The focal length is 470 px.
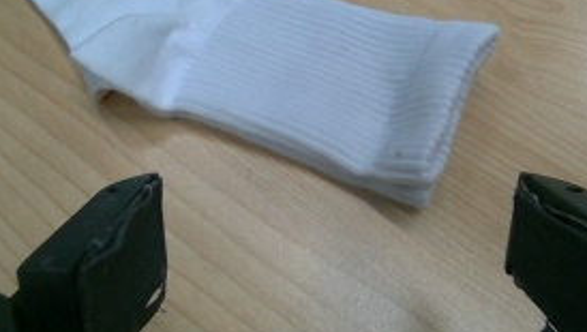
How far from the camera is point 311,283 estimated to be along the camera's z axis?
0.484ft

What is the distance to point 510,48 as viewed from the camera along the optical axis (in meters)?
0.190

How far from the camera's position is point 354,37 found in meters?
0.182

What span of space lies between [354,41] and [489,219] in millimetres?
82

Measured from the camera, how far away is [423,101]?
0.151 meters

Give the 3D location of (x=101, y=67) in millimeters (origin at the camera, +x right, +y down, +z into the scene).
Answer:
(-67, -34, 163)

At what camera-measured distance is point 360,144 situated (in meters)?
0.159

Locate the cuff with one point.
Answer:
(423, 118)

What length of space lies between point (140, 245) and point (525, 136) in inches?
5.69

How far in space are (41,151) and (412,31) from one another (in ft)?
0.485

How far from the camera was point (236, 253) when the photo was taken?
15.3cm

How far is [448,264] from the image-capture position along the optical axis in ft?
0.485

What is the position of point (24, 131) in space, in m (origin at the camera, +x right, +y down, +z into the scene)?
(-0.105, -0.013, 0.182)

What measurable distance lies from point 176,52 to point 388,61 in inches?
3.17

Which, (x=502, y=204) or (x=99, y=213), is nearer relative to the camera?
(x=99, y=213)

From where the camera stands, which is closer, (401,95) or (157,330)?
(157,330)

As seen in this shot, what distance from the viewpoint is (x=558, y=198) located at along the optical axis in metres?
0.083

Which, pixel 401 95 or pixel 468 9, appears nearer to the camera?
pixel 401 95
